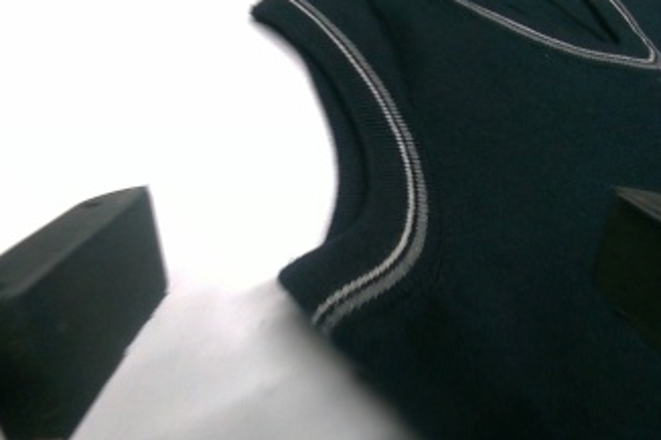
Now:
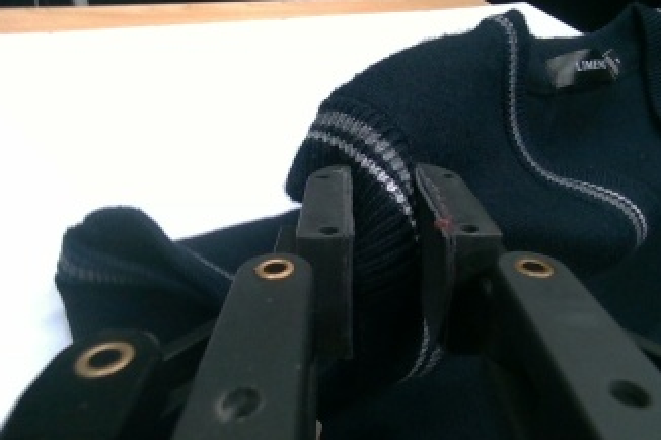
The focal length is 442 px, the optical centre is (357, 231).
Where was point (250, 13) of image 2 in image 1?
out of view
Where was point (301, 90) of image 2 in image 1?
out of view
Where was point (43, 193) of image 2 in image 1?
[140, 29]
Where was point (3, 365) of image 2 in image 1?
[127, 168]
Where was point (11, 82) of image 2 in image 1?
out of view
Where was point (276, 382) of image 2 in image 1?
on the gripper
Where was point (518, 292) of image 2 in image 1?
on the gripper
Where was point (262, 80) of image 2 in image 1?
out of view
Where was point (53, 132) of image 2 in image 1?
out of view
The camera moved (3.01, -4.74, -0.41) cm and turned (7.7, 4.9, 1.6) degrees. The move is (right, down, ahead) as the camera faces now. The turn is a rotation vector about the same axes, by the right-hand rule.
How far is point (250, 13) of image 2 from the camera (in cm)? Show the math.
In image 1: out of view, so can't triangulate
Estimated depth ≈ 47.6 cm
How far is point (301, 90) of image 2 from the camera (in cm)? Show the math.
In image 1: out of view, so can't triangulate
Estimated depth ≈ 34.0 cm
